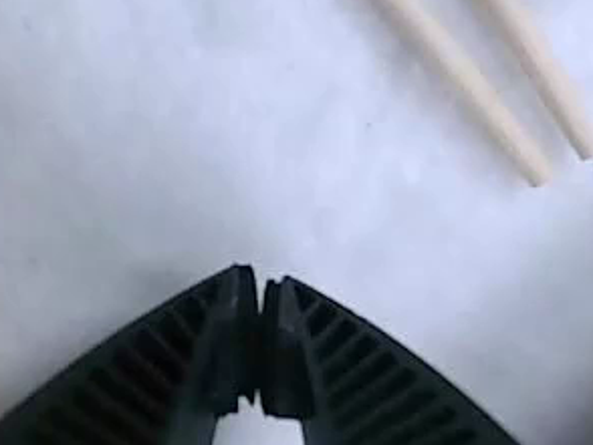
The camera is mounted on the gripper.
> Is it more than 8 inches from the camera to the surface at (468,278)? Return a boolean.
false
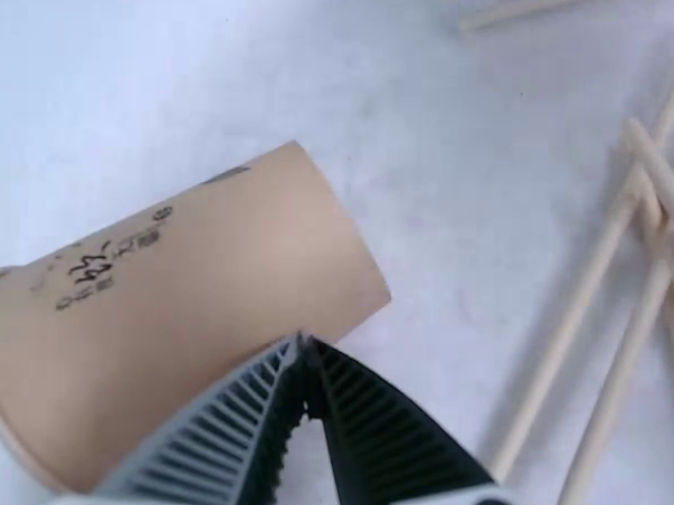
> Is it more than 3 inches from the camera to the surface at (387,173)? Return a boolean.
true
